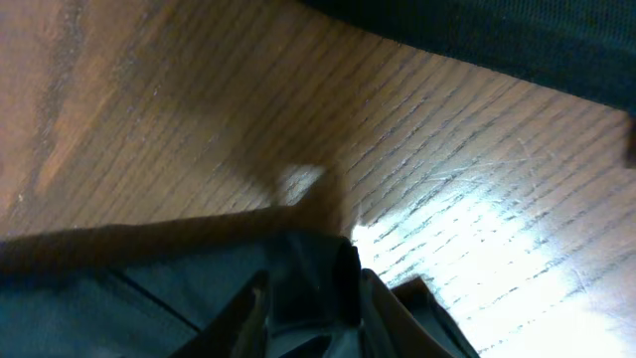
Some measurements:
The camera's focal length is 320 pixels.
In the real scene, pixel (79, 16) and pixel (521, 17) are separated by 12.3 cm, point to point.
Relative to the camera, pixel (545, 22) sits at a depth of 7.6 cm.
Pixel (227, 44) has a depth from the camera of 9.5 cm.
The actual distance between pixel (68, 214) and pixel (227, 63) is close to 9.3 cm.
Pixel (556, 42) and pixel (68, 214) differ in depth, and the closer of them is pixel (556, 42).
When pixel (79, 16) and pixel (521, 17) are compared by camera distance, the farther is pixel (79, 16).
